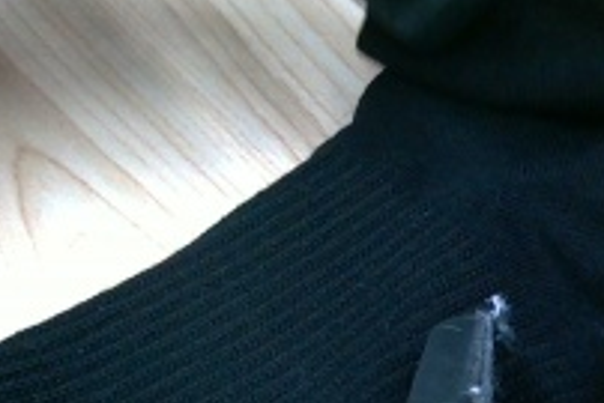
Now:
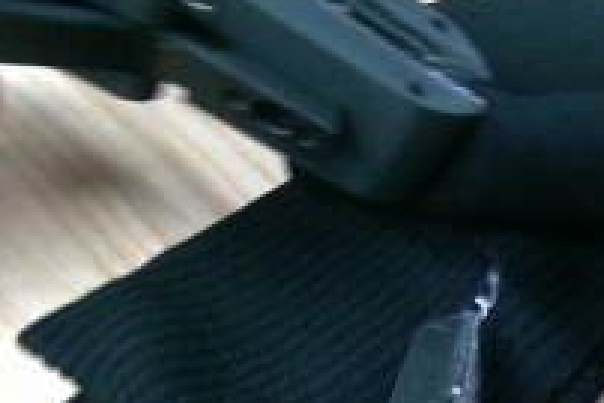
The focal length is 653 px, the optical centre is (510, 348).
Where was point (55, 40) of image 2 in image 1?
moved
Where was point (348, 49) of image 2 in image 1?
out of view
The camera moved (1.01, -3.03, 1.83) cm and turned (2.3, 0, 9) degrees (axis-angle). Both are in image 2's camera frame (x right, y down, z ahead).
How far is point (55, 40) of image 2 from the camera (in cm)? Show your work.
In image 1: it moved, so can't triangulate
Estimated depth ≈ 7.8 cm
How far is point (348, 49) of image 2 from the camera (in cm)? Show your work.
In image 1: out of view, so can't triangulate
Estimated depth ≈ 9.1 cm
